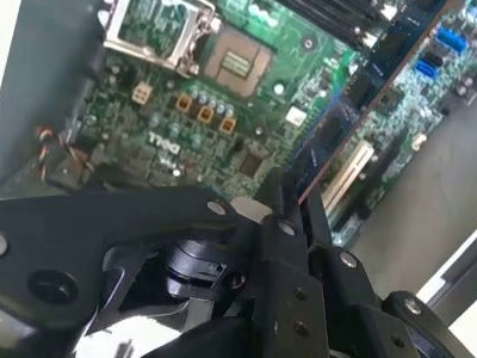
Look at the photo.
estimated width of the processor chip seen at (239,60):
40mm.
